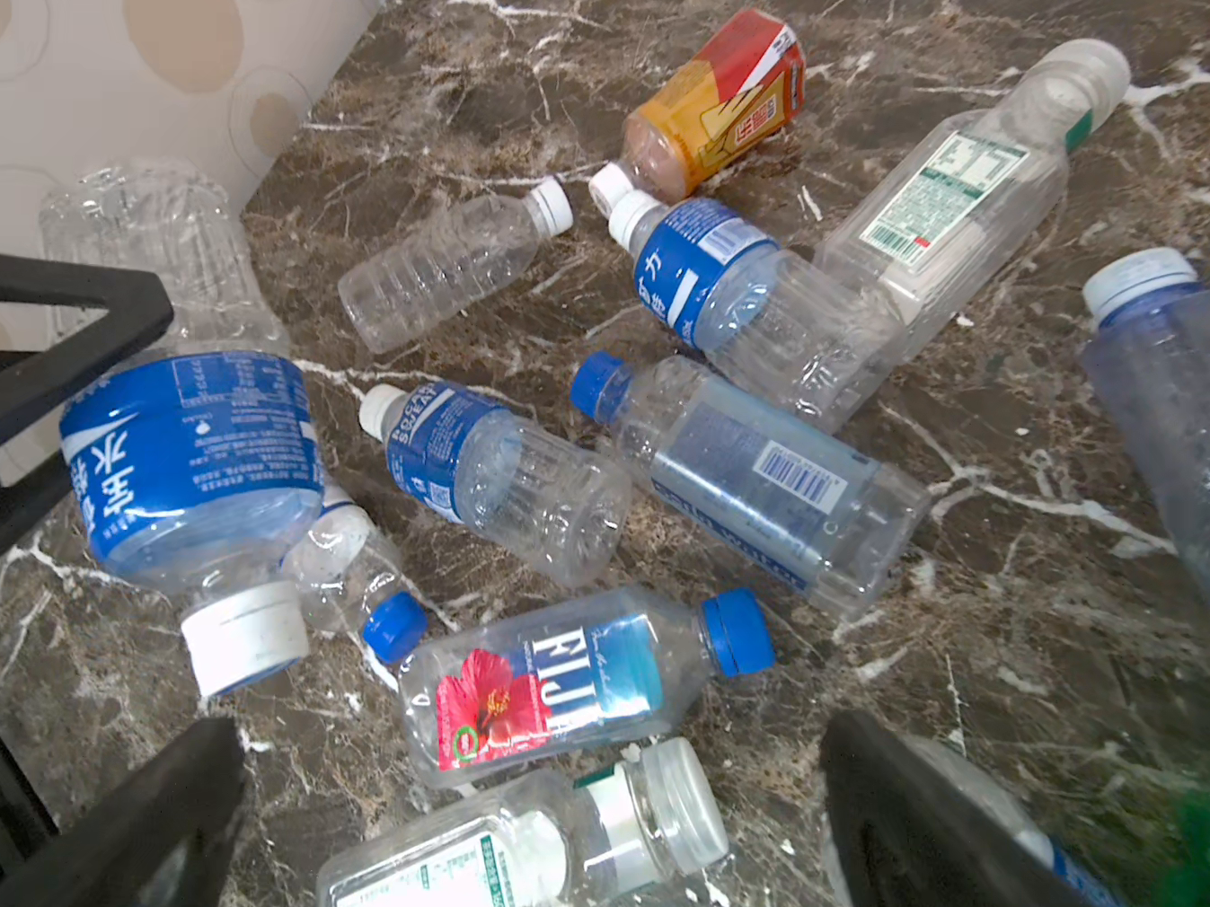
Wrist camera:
To place the Fiji bottle located at (548, 679) at the blue-labelled bottle located at (193, 445), which direction across the image would it travel, left or right?
(A) left
(B) right
Answer: A
in terms of distance from the camera, is the Fiji bottle located at (548, 679) farther or closer than the blue-labelled bottle located at (193, 445)?
(A) closer
(B) farther
Answer: B
Pick down or up: on screen, which way is the Fiji bottle located at (548, 679) from the blue-labelled bottle located at (193, 445)?
(A) up
(B) down
Answer: B
